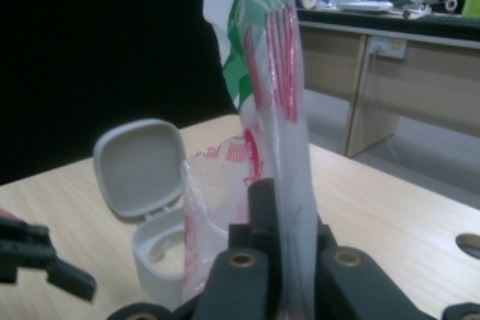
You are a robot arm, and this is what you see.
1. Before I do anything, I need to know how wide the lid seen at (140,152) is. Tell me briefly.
0.075 m wide.
